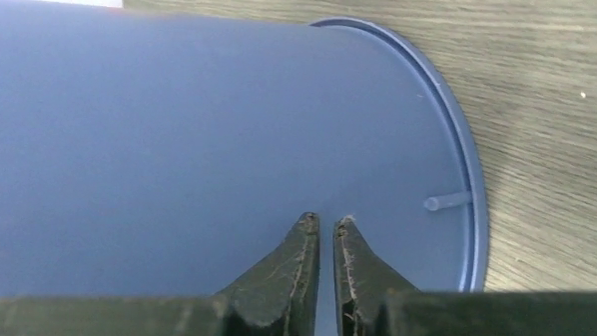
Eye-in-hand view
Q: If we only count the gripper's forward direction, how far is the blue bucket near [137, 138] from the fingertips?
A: about 1.1 cm
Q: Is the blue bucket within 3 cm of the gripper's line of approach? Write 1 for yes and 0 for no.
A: 0
